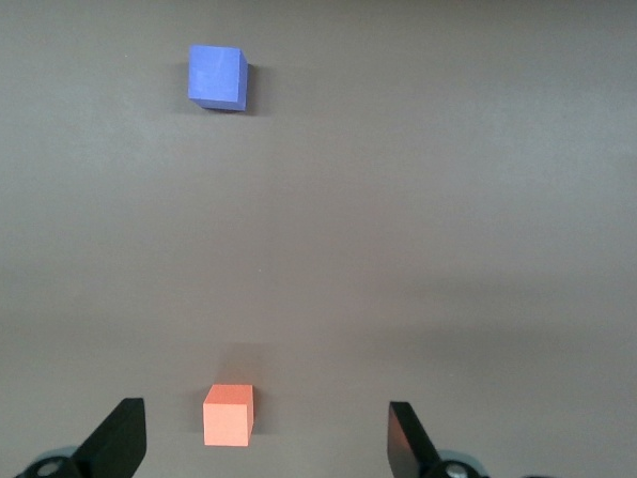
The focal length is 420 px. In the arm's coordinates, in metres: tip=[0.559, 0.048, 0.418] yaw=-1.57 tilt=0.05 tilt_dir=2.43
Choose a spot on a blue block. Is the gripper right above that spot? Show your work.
Blue block: at (217, 68)
Where the gripper would land: (296, 255)
Gap right in the picture ≈ -0.087 m
Gap up in the picture ≈ 0.231 m
Picture right, in the arm's axes = (cos(yaw), sin(yaw)) = (cos(-1.57), sin(-1.57)) = (0.001, -1.000)
Picture up, in the arm's axes = (-sin(yaw), cos(yaw)) = (1.000, 0.001)
Move = gap right × picture right + gap up × picture up = -0.087 × (0.001, -1.000) + 0.231 × (1.000, 0.001) = (0.231, 0.087) m
Goal = tip + move = (0.559, 0.048) + (0.231, 0.087) = (0.790, 0.135) m
Distance to move = √(0.231² + 0.087²) = 0.247 m
Lined up (within 0.02 m)? 0.247 ≥ 0.02, so no
